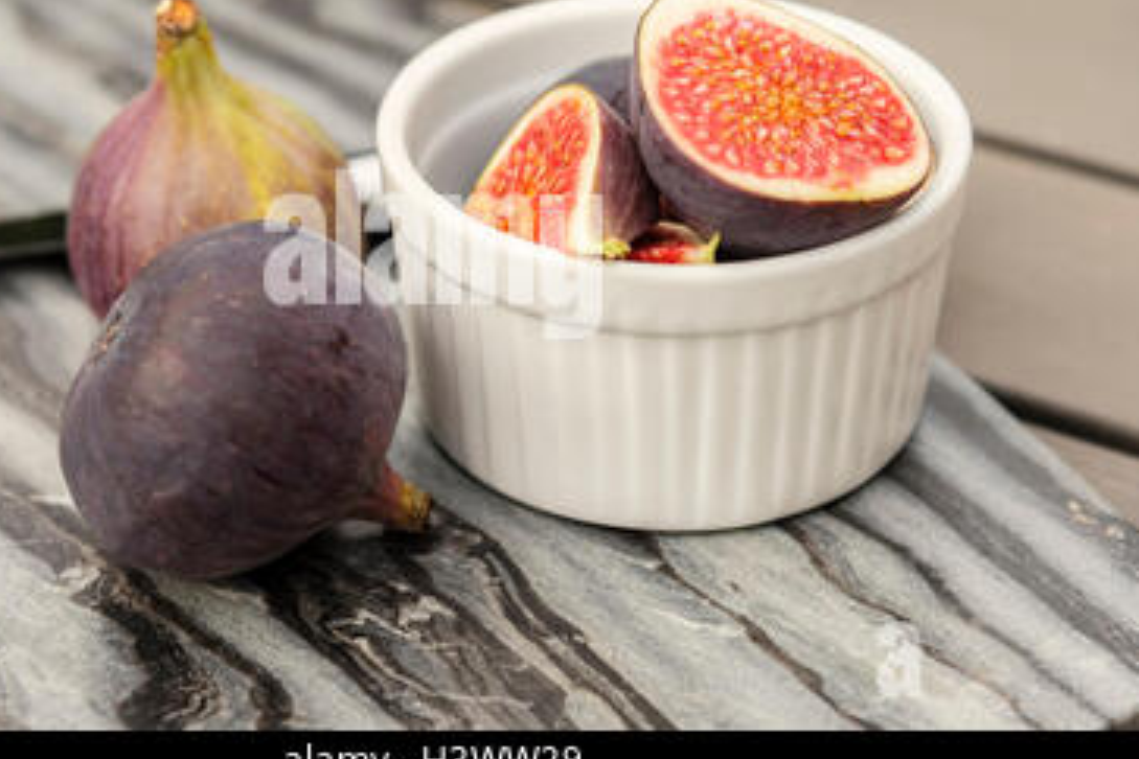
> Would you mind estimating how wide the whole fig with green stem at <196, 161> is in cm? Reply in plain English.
Measured across, the whole fig with green stem at <196, 161> comes to 4.1 cm.
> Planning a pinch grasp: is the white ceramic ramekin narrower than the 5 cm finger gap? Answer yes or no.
No
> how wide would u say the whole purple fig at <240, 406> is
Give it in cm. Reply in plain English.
The true width of the whole purple fig at <240, 406> is 5.4 cm.
